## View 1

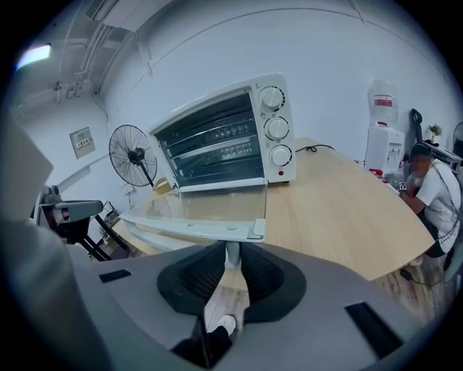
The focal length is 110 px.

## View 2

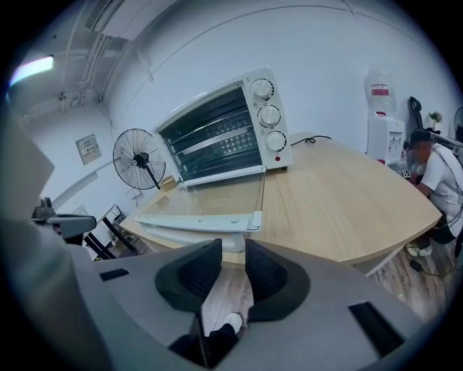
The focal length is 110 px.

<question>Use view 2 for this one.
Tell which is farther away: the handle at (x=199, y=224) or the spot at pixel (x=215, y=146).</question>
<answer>The spot at pixel (x=215, y=146) is more distant.</answer>
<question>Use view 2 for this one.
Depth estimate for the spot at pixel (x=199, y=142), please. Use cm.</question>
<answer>Its depth is about 34.3 centimetres.</answer>
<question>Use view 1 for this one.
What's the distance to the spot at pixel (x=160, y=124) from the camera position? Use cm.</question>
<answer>Maybe 26.7 centimetres.</answer>
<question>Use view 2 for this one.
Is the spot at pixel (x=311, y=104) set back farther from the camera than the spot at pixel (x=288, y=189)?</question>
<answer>Yes.</answer>
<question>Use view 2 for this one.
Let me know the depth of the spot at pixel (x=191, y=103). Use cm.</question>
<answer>Roughly 24.5 centimetres from the viewpoint.</answer>
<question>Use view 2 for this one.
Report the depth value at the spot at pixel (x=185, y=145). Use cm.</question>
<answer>About 36.2 centimetres.</answer>
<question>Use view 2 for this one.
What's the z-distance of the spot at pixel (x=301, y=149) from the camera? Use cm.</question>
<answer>42.8 centimetres or so.</answer>
